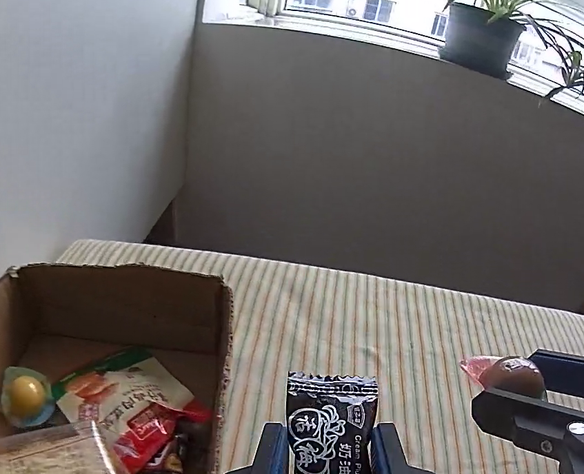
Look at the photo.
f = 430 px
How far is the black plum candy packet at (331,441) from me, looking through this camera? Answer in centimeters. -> 10.8 centimeters.
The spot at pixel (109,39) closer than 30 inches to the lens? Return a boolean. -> True
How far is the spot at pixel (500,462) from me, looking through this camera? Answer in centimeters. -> 23.1 centimeters.
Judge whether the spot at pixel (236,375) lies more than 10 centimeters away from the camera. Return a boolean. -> True
